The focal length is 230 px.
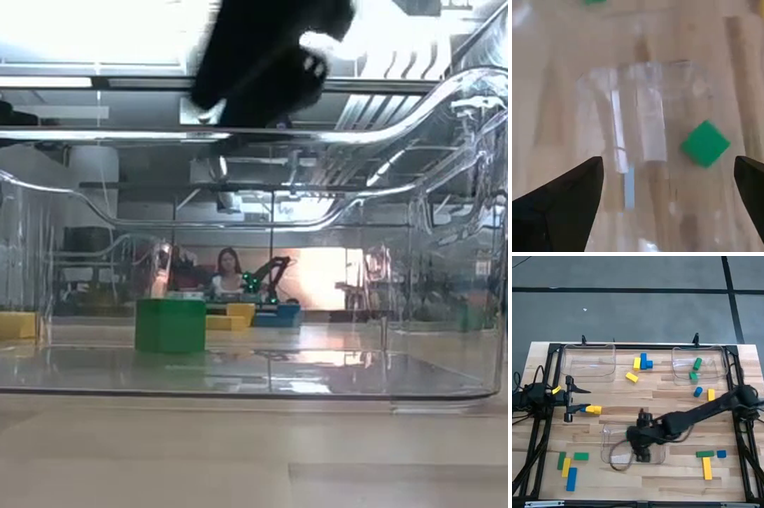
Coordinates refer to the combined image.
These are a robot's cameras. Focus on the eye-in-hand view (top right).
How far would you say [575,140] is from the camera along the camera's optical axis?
229 mm

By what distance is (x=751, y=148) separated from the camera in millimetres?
217

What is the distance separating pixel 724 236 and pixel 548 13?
0.969 ft

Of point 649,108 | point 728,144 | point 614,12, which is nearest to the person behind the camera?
point 728,144

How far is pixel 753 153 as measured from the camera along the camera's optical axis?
0.216 metres

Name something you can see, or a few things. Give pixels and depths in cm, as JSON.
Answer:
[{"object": "green block", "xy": [706, 143], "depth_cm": 18.8}]

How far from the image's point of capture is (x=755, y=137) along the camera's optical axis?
219 millimetres

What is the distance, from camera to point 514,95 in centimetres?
24.3

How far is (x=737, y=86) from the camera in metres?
0.230

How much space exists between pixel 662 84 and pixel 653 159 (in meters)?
0.078

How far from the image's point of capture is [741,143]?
21.8cm

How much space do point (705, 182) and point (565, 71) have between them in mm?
183

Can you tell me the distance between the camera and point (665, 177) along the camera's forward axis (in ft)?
0.711

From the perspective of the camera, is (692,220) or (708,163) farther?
(692,220)

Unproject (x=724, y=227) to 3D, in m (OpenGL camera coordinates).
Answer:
(0.080, -0.094, -0.204)

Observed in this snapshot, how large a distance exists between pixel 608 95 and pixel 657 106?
52 mm

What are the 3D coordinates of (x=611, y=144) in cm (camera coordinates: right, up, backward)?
(-2.5, -1.8, -22.6)

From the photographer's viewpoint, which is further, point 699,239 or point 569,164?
point 569,164
